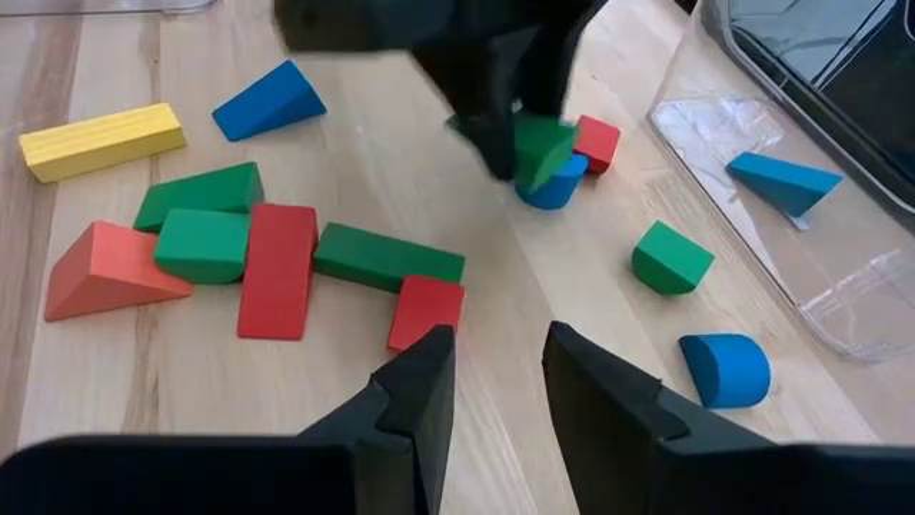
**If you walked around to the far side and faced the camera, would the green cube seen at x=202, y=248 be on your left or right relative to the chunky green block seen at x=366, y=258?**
Right

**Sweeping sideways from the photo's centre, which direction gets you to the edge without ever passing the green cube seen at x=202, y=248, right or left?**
Right

